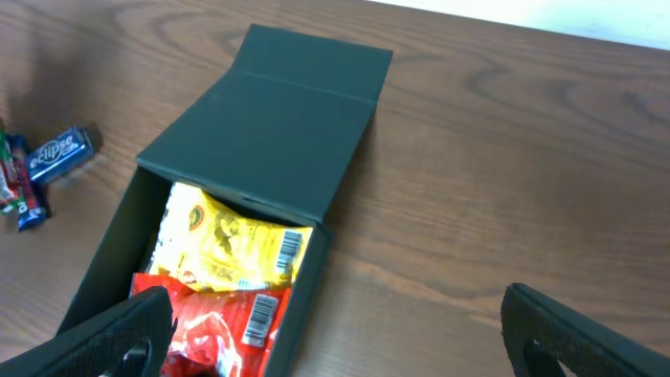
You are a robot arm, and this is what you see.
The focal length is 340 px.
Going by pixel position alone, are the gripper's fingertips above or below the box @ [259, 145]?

Below.

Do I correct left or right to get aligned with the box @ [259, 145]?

Left.

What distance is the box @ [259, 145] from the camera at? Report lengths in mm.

354 millimetres.

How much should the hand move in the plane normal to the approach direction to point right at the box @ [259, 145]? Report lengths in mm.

Left: 77 millimetres, down: 36 millimetres.

